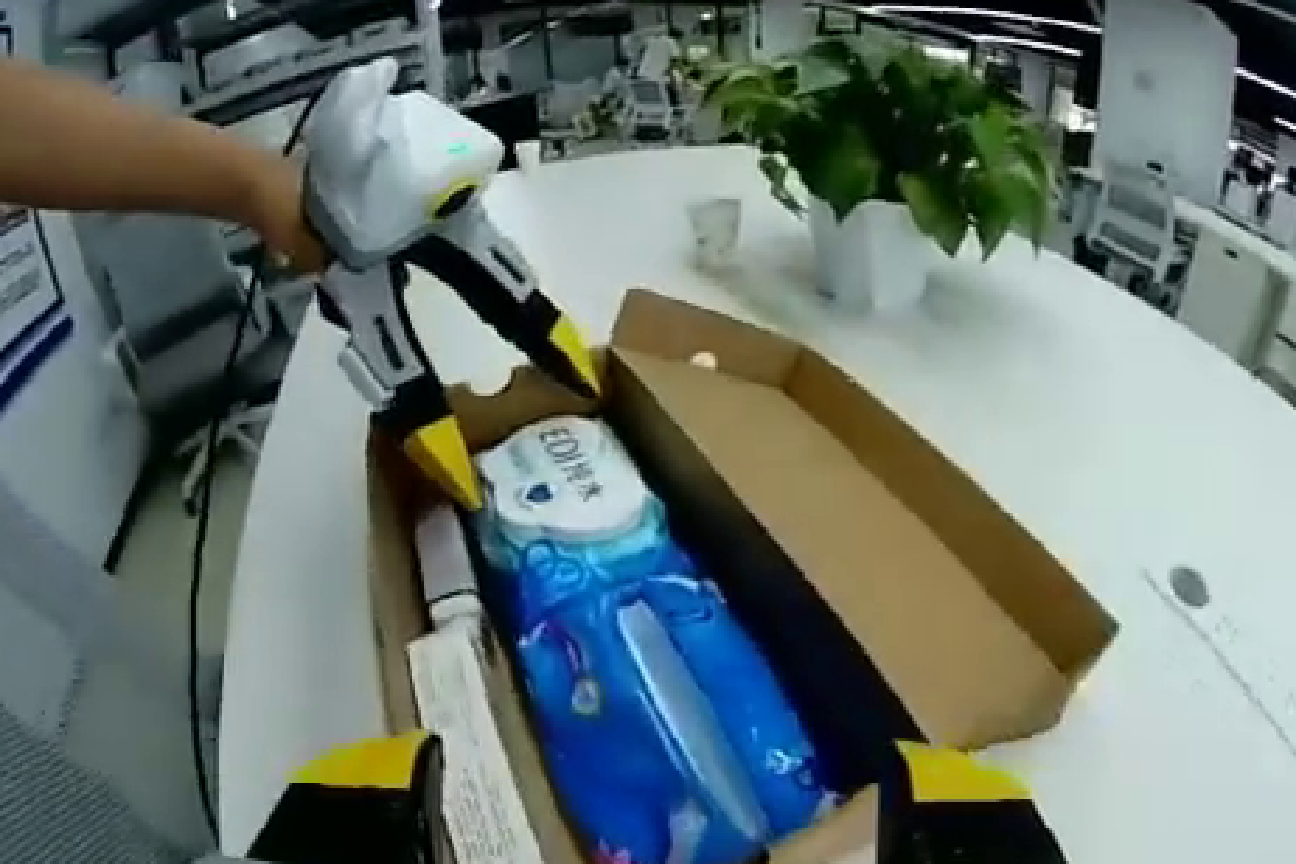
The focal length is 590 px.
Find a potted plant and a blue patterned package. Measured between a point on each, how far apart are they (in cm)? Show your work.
Potted plant: at (899, 144), depth ≈ 45.7 cm
Blue patterned package: at (674, 744), depth ≈ 18.9 cm
Difference in the image plane ≈ 45.3 cm
Depth difference = 45.7 - 18.9 = 26.8 cm
Straight-line distance = √(difference in the image plane² + depth difference²) = √(45.3² + 26.8²) = 52.6 cm
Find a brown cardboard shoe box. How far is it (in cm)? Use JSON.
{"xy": [904, 612], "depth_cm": 22.4}
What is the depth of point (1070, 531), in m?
0.336
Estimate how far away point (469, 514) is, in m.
0.341
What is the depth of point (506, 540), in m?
0.278
